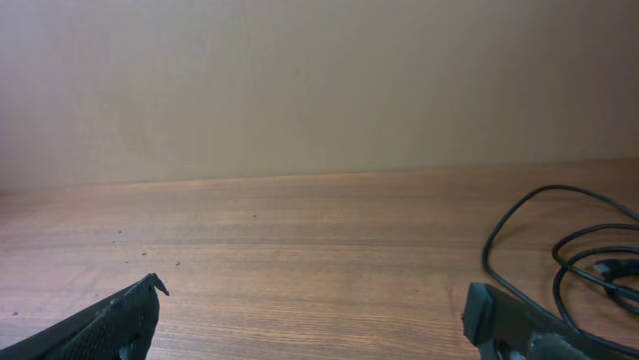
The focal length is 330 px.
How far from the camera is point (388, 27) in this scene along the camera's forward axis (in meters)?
0.521

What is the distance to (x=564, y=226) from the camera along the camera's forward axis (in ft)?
1.316

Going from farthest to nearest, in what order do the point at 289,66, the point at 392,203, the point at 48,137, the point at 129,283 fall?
the point at 48,137, the point at 289,66, the point at 392,203, the point at 129,283

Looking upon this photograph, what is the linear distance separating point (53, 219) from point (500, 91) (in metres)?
0.846

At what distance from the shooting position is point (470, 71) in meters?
0.528

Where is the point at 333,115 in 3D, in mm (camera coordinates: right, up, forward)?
(33, 118, 599)

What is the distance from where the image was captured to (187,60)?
1.969 ft

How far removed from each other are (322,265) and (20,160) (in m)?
0.828

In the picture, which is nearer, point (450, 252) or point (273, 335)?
point (273, 335)

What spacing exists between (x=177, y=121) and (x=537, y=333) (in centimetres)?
69.4

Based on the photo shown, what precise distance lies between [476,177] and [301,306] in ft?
1.246

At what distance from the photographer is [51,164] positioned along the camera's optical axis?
2.508ft

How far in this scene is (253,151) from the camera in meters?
0.660

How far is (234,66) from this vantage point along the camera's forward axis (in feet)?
1.938

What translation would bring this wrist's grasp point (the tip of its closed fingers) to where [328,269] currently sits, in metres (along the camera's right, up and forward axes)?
(0.016, -0.074, 0.295)

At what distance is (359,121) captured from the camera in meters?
0.596

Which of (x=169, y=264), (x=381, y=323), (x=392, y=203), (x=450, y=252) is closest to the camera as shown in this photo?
(x=381, y=323)

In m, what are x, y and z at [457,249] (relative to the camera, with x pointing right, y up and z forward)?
(0.172, -0.085, 0.391)

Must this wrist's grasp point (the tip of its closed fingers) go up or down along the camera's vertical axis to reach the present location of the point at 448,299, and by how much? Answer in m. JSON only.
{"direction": "down", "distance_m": 0.086}

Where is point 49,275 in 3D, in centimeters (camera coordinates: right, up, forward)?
(-37.7, -13.6, 45.3)

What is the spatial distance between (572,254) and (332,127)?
15.79 inches

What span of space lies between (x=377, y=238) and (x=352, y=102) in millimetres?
265

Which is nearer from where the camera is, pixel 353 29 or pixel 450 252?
pixel 450 252

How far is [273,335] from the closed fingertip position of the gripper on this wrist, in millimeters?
251

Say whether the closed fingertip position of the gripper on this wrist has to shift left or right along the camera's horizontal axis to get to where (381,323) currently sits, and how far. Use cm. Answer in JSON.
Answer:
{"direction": "right", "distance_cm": 6.3}

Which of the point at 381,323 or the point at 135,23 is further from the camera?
the point at 135,23

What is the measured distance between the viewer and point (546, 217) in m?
0.423
